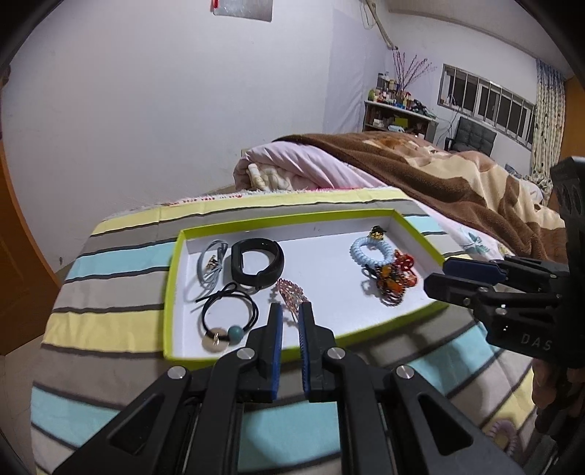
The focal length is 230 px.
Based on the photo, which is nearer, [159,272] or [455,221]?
[159,272]

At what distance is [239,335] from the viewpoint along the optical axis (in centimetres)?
16.2

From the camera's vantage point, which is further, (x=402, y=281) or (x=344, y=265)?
(x=344, y=265)

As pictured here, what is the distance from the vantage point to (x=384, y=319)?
0.621ft

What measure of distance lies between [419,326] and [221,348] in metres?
0.181

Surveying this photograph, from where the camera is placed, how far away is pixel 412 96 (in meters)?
1.760

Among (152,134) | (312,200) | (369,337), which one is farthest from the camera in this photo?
(152,134)

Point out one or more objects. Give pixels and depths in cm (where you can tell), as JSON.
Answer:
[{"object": "striped cloth", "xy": [120, 269], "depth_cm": 21.5}, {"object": "glossy black band", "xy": [257, 262]}, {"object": "thin black elastic", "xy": [229, 315], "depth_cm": 18.5}]

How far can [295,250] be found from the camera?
0.842 feet

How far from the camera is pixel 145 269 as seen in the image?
220 millimetres

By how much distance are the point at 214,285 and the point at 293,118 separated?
153.4 cm

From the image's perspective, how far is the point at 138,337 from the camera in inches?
6.20

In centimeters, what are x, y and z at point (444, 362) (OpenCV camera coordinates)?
(14.3, 10.2, 15.2)

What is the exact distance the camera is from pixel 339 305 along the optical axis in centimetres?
20.1

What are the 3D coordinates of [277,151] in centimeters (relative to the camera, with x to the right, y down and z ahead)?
(-3.3, -27.6, 58.1)

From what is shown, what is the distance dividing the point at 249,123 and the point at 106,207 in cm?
94.1

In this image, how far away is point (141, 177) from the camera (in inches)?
35.80

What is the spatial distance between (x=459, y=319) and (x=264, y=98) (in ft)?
4.743
